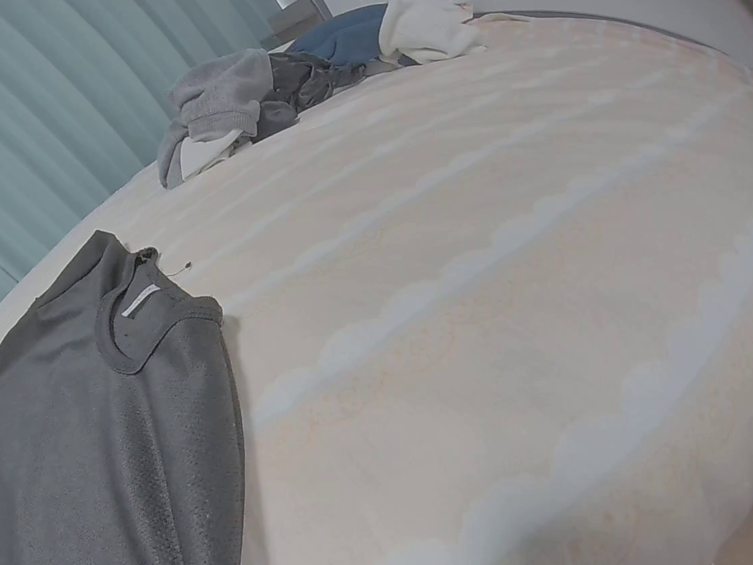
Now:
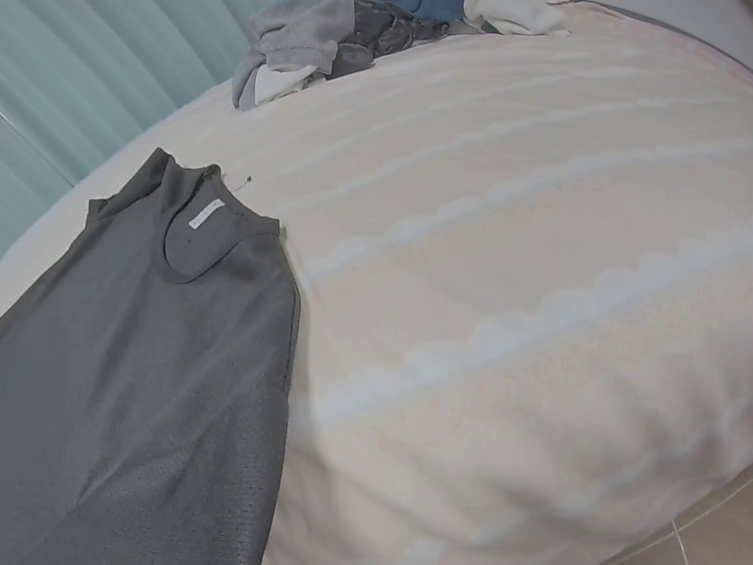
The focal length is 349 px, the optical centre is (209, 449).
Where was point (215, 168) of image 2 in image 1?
[152, 252]
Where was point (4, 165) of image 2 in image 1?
out of view
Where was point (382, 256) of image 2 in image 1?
[381, 360]
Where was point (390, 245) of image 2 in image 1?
[389, 341]
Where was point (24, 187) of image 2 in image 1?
out of view
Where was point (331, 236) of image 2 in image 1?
[302, 335]
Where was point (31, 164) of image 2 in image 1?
out of view
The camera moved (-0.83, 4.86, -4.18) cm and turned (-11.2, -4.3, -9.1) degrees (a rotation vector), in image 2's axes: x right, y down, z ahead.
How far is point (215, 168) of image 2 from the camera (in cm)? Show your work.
Same point in image 1: (152, 252)
Lens distortion: too large to triangulate
Estimated depth ≈ 28.9 cm
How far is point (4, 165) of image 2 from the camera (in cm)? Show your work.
Same point in image 1: out of view, so can't triangulate
Estimated depth ≈ 120.3 cm
